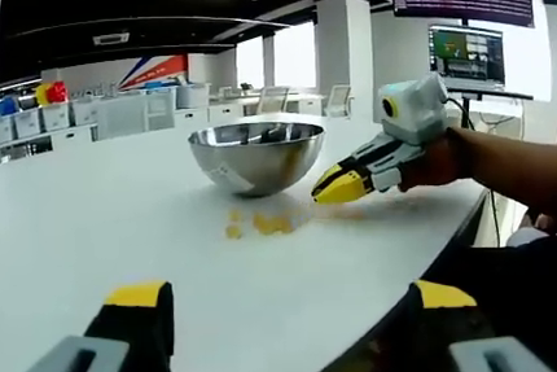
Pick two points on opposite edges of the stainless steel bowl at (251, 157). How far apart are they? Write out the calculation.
True size: about 15.7 cm
Opposite edges: (196, 159), (315, 159)
Size in the image = 315 - 196 = 119 px
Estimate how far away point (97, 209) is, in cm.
33.8
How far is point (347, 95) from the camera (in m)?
3.822
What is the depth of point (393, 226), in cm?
29.3
